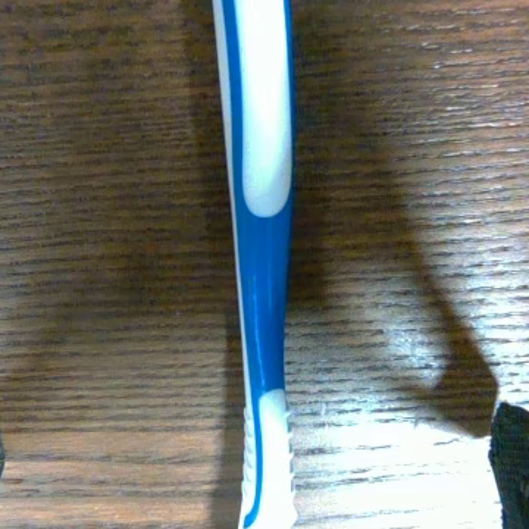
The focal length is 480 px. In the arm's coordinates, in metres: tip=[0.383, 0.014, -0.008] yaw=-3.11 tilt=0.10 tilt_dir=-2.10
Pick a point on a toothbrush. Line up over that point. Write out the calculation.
Toothbrush: at (252, 21)
Going straight down, the gripper lands at: (227, 426)
Gap right in the image ≈ 0.002 m
Gap up in the image ≈ 0.073 m
Image right, in the arm's axes = (cos(yaw), sin(yaw)) = (cos(-3.11), sin(-3.11)) = (-1.000, -0.032)
Image up, in the arm's axes = (-sin(yaw), cos(yaw)) = (0.032, -1.000)
Move = gap right × image right + gap up × image up = 0.002 × (-1.000, -0.032) + 0.073 × (0.032, -1.000) = (0.000, -0.073) m
New position = tip + move = (0.383, 0.014) + (0.000, -0.073) = (0.383, -0.059) m
Length of the move = √(0.000² + (-0.073)²) = 0.073 m
Lined up before the move (within 0.02 m)? 0.073 ≥ 0.02, so no
